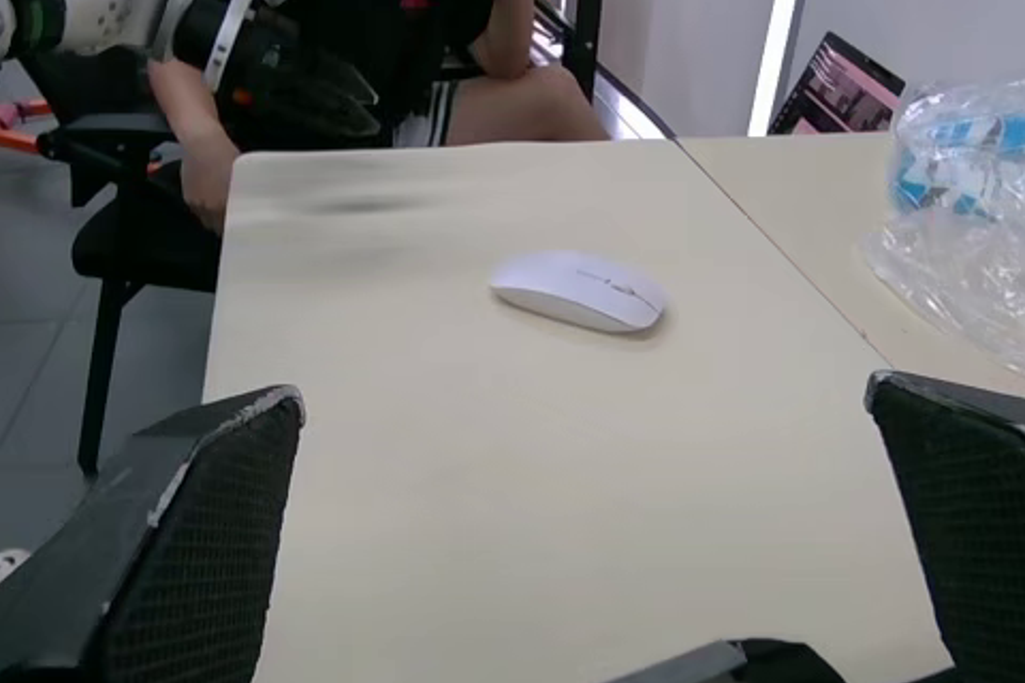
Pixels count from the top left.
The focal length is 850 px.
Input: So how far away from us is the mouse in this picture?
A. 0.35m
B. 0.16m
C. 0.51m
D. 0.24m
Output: C. 0.51m
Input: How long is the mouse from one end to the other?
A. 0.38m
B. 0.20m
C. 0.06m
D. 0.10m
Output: D. 0.10m
